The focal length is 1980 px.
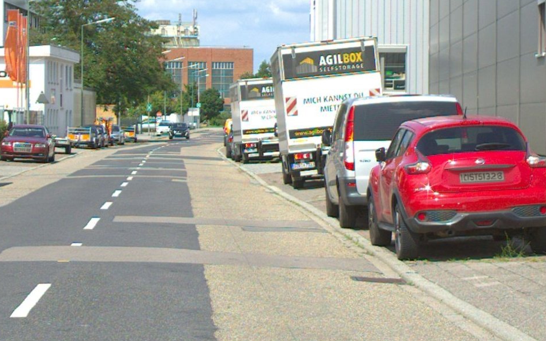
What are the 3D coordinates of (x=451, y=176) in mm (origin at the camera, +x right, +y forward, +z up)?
(1937, 21616, -60)

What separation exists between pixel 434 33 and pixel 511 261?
56.8 meters

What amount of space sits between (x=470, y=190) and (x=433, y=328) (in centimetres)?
669

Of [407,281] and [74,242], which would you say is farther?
[74,242]

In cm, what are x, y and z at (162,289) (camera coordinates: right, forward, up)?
(-97, 1738, -104)

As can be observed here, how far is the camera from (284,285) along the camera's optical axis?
18426mm

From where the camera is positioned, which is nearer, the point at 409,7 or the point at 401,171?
the point at 401,171

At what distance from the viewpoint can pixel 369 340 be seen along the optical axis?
13.8 meters

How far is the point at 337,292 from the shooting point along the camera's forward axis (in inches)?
705

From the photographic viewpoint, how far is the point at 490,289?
1818 cm

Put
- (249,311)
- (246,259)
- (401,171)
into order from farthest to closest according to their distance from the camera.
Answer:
(401,171), (246,259), (249,311)

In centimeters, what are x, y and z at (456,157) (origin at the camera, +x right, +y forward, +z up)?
(201, 2175, 15)

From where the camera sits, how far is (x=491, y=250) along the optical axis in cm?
2337

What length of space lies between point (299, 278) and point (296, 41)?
25.4 m

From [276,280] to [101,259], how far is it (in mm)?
2610

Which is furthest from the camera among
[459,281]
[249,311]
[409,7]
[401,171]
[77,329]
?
[409,7]

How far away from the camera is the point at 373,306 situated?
1662cm

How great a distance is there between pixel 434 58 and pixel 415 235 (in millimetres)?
55515

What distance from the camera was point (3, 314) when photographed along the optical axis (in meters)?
14.7

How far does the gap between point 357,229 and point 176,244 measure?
5335 mm

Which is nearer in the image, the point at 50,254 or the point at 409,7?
the point at 50,254

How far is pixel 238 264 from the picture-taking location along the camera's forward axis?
67.6 ft

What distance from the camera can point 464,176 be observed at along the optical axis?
21.6 meters
